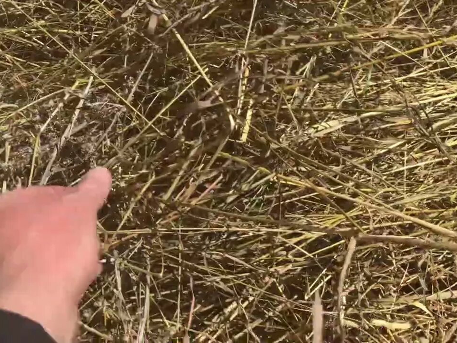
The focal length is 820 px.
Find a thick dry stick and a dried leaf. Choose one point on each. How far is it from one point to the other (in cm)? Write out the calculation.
Thick dry stick: pixel (341, 285), depth: about 63.3 cm
Dried leaf: pixel (392, 325), depth: about 66.3 cm
Offset across the image: about 5.9 cm
Depth offset = 66.3 - 63.3 = 3.0 cm
Total distance = sqrt(offset across the image^2 + depth offset^2) = sqrt(5.9^2 + 3.0^2) = 6.6 cm
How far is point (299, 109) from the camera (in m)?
0.678
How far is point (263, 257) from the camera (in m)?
0.666
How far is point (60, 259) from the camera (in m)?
0.608
